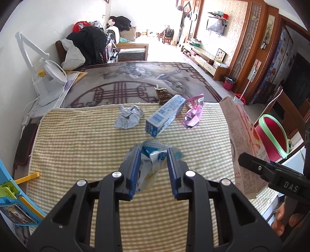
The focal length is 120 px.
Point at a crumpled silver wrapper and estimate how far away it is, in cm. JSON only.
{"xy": [127, 116], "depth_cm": 29.7}
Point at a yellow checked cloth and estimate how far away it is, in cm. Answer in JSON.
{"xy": [81, 147], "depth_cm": 26.2}
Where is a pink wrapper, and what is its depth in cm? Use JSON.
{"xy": [192, 112], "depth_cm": 31.6}
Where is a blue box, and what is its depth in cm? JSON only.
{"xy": [165, 115], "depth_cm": 30.1}
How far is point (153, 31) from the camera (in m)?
4.059
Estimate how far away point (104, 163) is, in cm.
24.6
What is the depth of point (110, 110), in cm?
35.6
